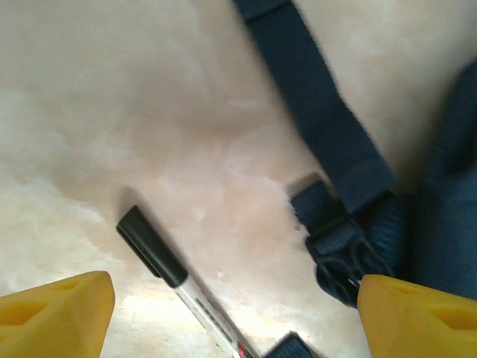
### Which way should the wrist shift in the image, right or left, to go from hovering above the strap at (320, 111) to hovering above the pen at (159, 257)?
Left.

### From the camera's view, which way should the strap at (320, 111) not be slid if it is meant to get closer to the pen at (159, 257) sideways: left or right?
Right.

### If a horizontal line swept up the image from its bottom edge, which would it touch first, the strap at (320, 111) or the pen at (159, 257)?
The pen.

